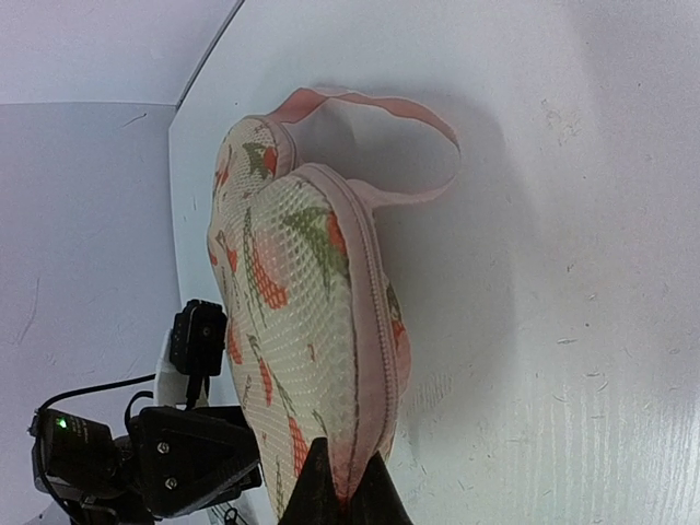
Is the pink edging there near (339, 487) located more distant from the camera compared to the spot at (534, 100)? (Y/N)
N
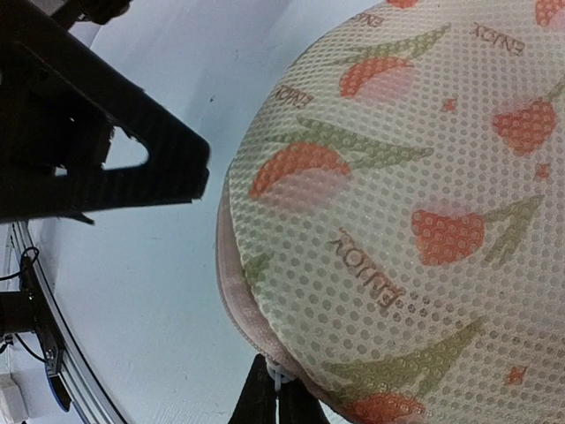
Is the spot at (32, 315) located more distant from the camera compared to the laundry bag near (415, 177)? (Y/N)
Y
